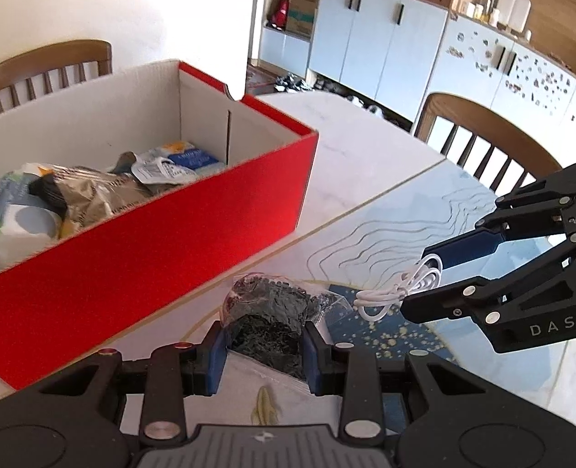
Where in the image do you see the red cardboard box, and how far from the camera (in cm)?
[129,272], 18.7 cm

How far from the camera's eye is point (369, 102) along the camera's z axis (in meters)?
2.308

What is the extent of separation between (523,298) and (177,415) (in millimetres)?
137

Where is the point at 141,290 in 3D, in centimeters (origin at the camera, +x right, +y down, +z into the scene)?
(-9.6, 3.7, 20.8)

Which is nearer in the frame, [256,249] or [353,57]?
[256,249]

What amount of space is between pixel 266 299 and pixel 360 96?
250.7cm

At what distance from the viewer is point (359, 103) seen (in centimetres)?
235.1

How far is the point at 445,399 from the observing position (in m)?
0.066

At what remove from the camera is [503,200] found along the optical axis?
0.648 feet

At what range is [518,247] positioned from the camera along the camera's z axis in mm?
376

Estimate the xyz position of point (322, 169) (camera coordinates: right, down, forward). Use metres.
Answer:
(0.043, -0.080, 0.414)

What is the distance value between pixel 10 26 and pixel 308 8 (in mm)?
2224

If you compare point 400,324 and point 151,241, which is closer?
point 151,241

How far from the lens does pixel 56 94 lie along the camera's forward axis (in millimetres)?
254

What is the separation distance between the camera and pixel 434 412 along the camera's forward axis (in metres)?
0.061

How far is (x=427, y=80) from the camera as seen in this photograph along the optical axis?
72.61 inches

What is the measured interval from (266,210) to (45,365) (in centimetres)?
19.9

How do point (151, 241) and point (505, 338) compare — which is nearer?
point (505, 338)
